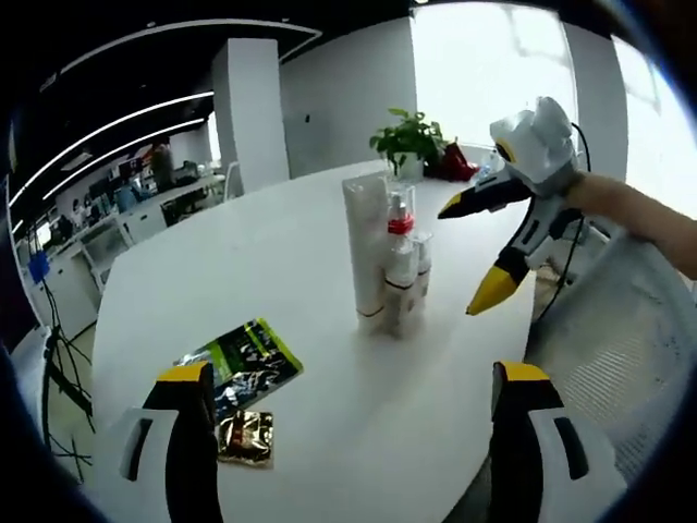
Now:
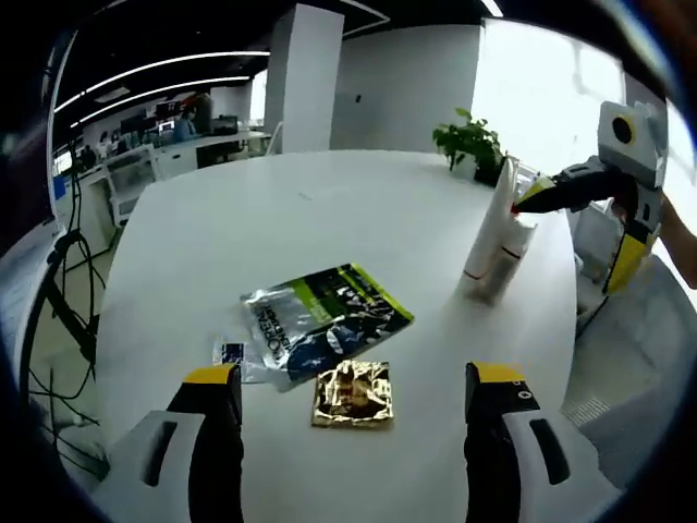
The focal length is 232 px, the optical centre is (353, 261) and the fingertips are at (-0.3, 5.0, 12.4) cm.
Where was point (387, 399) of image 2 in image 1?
[268, 443]
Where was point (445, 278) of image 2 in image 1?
[349, 316]
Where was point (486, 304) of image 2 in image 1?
[393, 339]
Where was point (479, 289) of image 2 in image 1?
[381, 324]
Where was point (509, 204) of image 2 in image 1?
[381, 227]
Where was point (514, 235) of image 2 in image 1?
[393, 264]
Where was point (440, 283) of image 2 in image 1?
[343, 324]
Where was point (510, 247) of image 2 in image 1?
[392, 279]
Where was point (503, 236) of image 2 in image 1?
[383, 267]
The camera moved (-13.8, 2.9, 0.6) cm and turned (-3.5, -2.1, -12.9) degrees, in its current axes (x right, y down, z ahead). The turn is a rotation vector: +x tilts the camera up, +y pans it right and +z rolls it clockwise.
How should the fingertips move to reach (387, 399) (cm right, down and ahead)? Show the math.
Match in image 1: (268, 443)
Lens distortion: too large to triangulate
Estimated depth ≈ 16.5 cm
Right of the camera ≈ 2.8 cm
Down from the camera ≈ 11.3 cm
From the fingertips = (right, down, depth) - fingertips = (2.8, 11.3, 16.5) - (-0.3, 5.0, 12.4) = (3.1, 6.3, 4.1) cm
If I closed now, would that point be between the fingertips? no
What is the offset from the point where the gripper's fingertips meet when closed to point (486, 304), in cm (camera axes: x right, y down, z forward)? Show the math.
Match in image 1: (393, 339)
Lens distortion: too large to triangulate
Estimated depth ≈ 27.2 cm
Right of the camera ≈ 18.0 cm
Down from the camera ≈ 5.8 cm
From the fingertips = (right, down, depth) - fingertips = (18.0, 5.8, 27.2) - (-0.3, 5.0, 12.4) = (18.3, 0.8, 14.8) cm
If I closed now, would that point be between the fingertips? no
